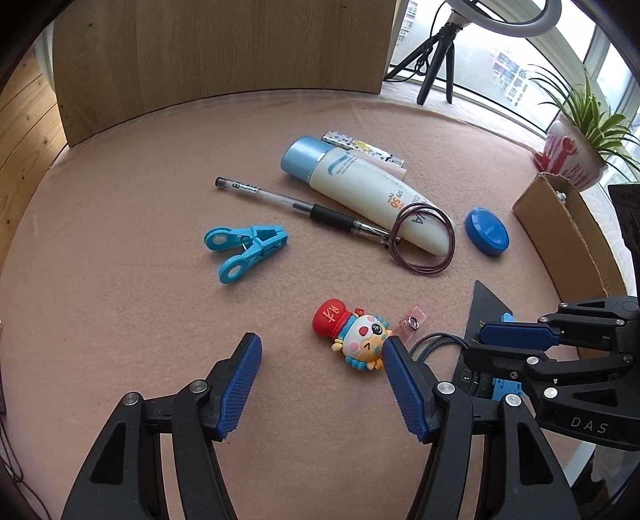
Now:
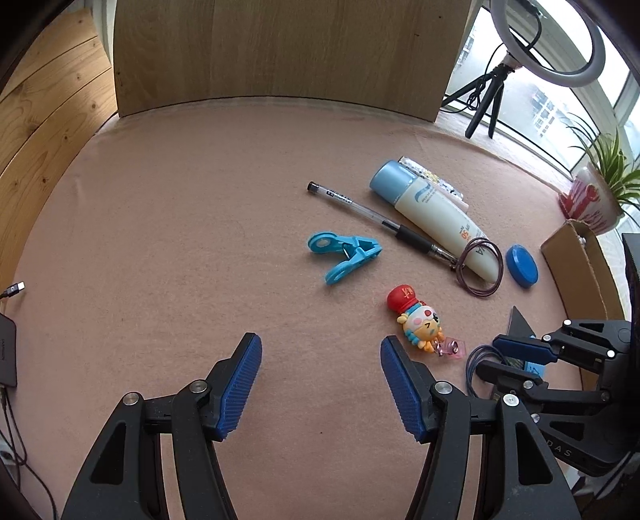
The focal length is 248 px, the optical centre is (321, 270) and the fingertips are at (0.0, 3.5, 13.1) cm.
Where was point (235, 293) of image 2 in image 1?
[143, 304]
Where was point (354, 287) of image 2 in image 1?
[256, 283]
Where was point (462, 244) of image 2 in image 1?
[393, 214]
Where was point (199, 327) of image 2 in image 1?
[117, 339]
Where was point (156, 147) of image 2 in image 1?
[93, 173]
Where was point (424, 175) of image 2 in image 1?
[353, 145]
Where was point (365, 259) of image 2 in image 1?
[264, 249]
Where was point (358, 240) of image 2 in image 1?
[256, 230]
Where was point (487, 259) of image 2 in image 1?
[430, 228]
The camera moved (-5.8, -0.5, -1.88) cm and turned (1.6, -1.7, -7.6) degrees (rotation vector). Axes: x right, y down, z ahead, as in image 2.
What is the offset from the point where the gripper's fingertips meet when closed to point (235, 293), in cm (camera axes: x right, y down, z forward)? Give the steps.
In image 1: (143, 304)
Lens distortion: too large to triangulate
Depth by eye ≈ 14.9 cm
Right of the camera ≈ -5.5 cm
Down from the camera ≈ 1.4 cm
From the fingertips = (right, down, depth) - fingertips = (-5.5, 1.4, 14.9) - (0.0, 3.5, 13.1) = (-5.5, -2.1, 1.8) cm
If I closed now, would that point be between the fingertips? no
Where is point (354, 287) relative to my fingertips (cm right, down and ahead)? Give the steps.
In image 1: (256, 283)
Lens distortion: small
Corrected for the turn = (256, 283) rotated by (-1.6, 1.7, 7.6) degrees = (262, 282)
Parallax in x = 262 - 354 = -92 px
Pixels from centre = 262 - 321 = -59 px
Depth = (focal length * move right - pixels from centre * move ahead) / parallax = (248 * (-5.8) - (-59) * (-1.88)) / (-92) = (-1438.4 - 110.92) / (-92) = -1549.32 / (-92) = 16.8 cm
Right of the camera = (x - centre x) * depth / focal length = (354 - 321) * 16.8 / 248 = 2.2 cm
Down from the camera = (y - centre y) * depth / focal length = (287 - 270) * 16.8 / 248 = 1.2 cm
From the fingertips = (right, down, depth) - fingertips = (2.2, 1.2, 16.8) - (0.0, 3.5, 13.1) = (2.2, -2.3, 3.7) cm
If I closed now, would that point be between the fingertips? no
